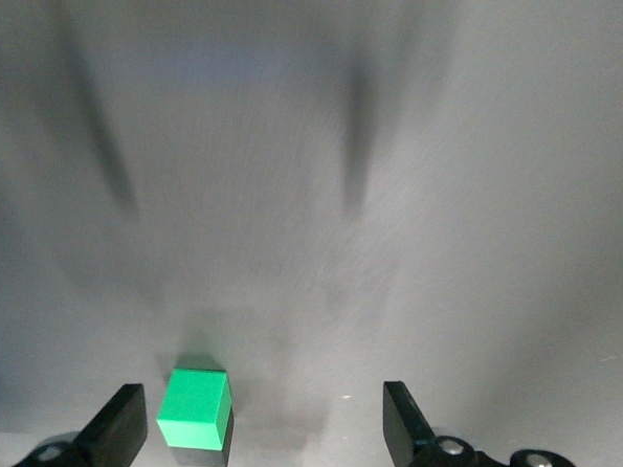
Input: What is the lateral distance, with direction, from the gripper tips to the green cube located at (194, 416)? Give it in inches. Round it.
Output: left by 2 in
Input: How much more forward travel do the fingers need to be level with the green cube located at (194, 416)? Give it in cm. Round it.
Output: 6 cm
